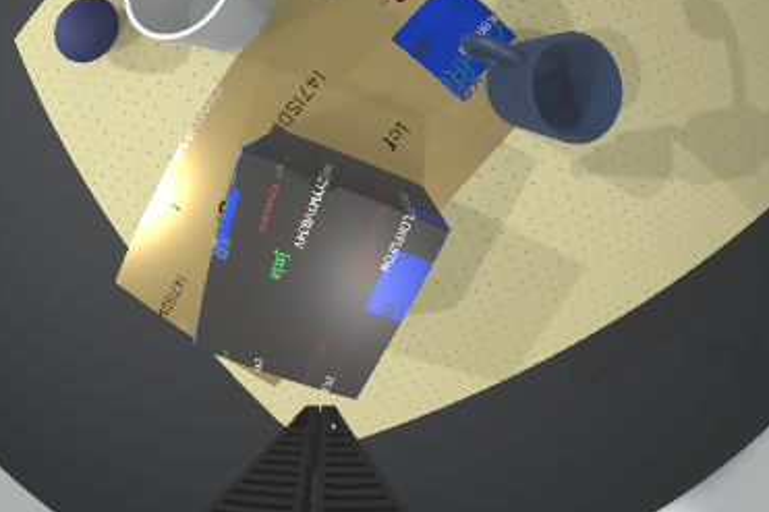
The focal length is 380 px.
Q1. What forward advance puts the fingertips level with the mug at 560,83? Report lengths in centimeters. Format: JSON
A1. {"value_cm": 19.9}

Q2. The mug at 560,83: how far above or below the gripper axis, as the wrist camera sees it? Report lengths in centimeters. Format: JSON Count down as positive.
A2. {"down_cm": -11.9}

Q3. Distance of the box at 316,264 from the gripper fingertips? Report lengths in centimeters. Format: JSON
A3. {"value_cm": 10.0}

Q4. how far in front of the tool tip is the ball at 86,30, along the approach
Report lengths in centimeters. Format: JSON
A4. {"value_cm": 15.1}

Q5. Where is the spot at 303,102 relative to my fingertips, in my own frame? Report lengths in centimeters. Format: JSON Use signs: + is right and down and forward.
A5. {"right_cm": -2.8, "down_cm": -9.5, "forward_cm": 20.0}

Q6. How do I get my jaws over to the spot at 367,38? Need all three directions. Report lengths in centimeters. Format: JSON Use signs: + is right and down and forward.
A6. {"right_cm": 2.0, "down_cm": -14.3, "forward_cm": 20.2}

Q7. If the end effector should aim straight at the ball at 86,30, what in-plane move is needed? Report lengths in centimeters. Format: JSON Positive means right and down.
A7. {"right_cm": -18.7, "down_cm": -17.5}

